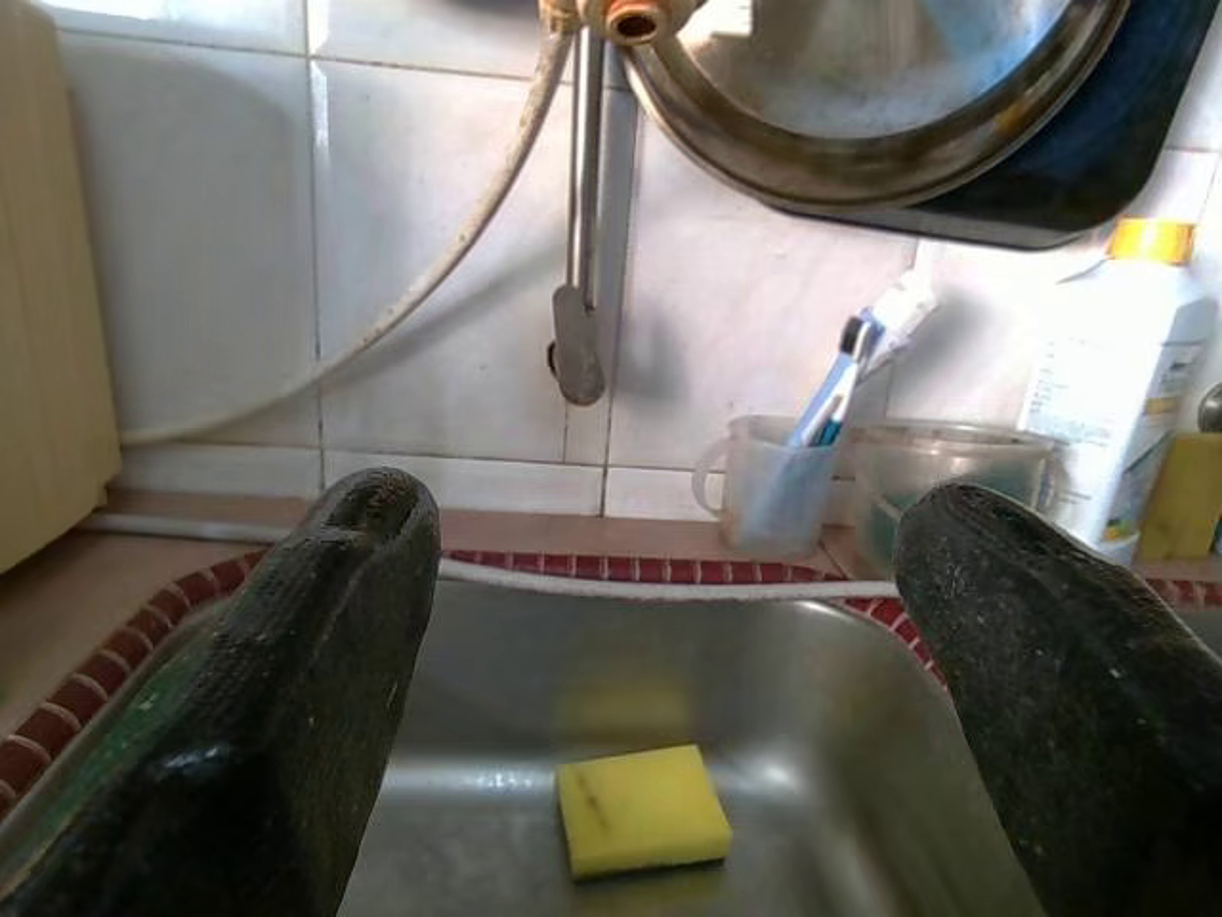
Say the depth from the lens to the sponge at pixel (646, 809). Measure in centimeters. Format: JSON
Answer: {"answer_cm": 45.4}
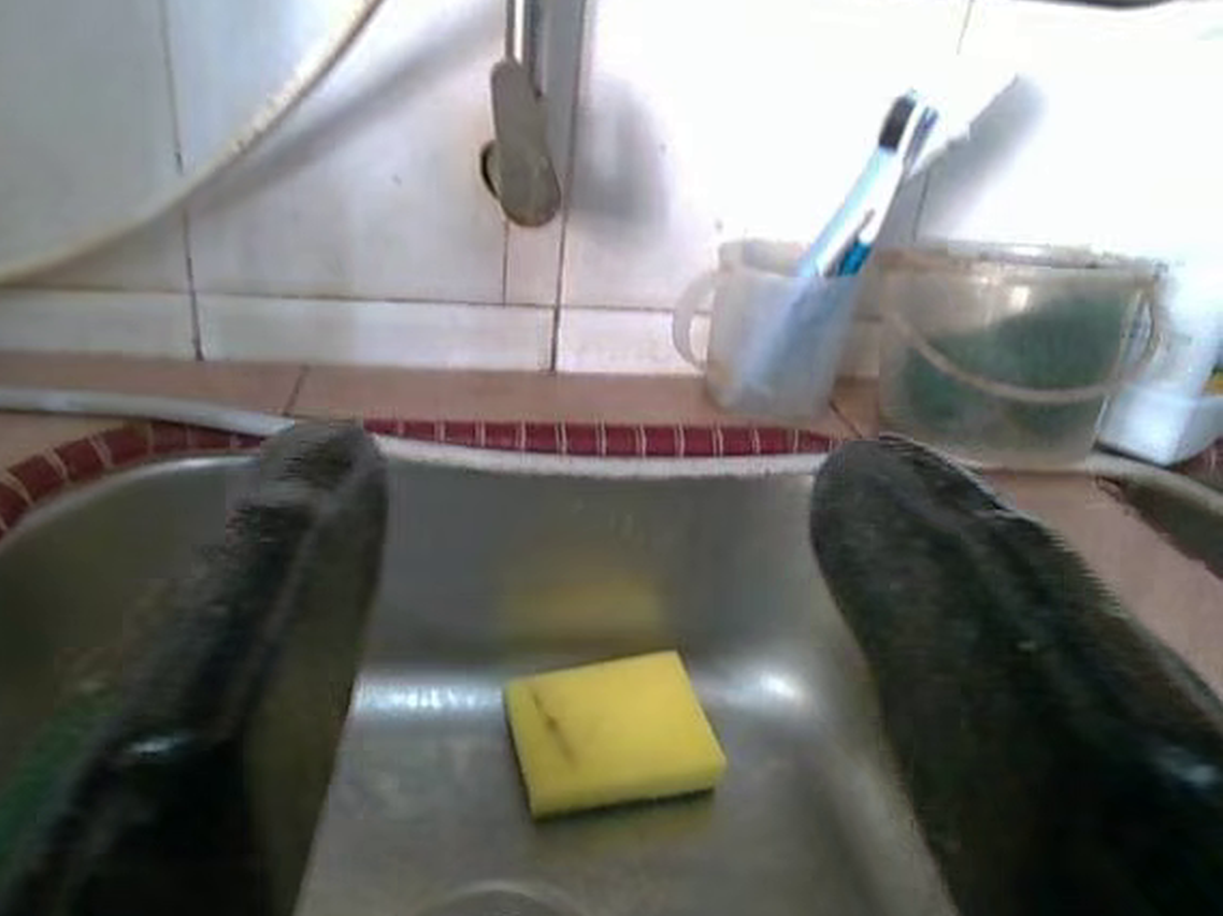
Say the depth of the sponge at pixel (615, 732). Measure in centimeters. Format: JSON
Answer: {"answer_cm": 41.6}
